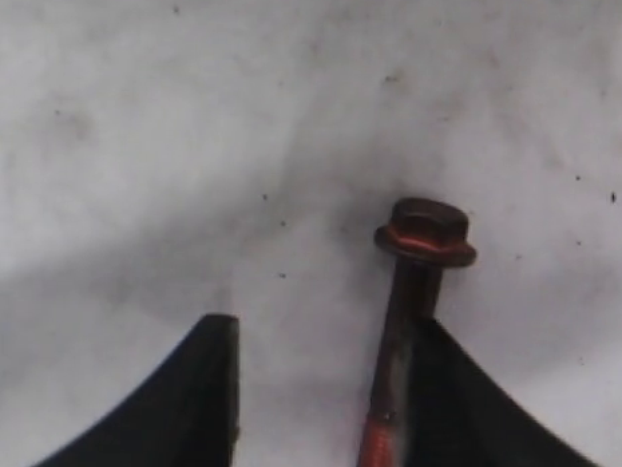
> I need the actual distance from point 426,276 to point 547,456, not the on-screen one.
The distance is about 6.1cm.
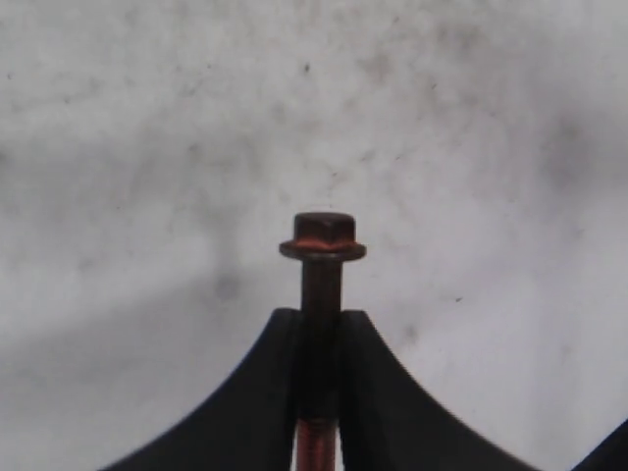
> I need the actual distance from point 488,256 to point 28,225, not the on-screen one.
The distance is about 21.4cm.
